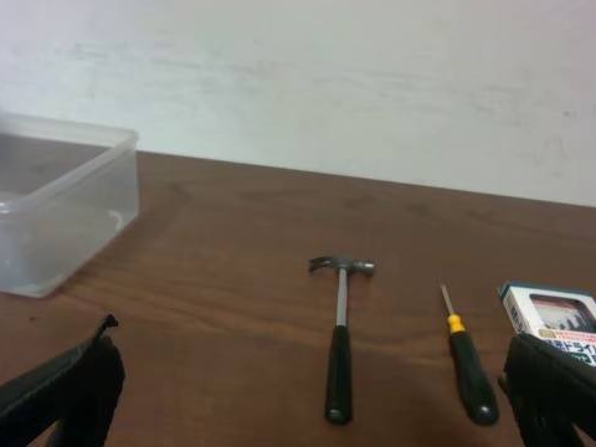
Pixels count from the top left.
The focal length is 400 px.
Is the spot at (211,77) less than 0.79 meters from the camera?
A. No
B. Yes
B
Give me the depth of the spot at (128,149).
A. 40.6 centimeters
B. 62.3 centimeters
A
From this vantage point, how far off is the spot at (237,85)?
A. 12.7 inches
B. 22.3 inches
B
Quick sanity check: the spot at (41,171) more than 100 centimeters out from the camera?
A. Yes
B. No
B
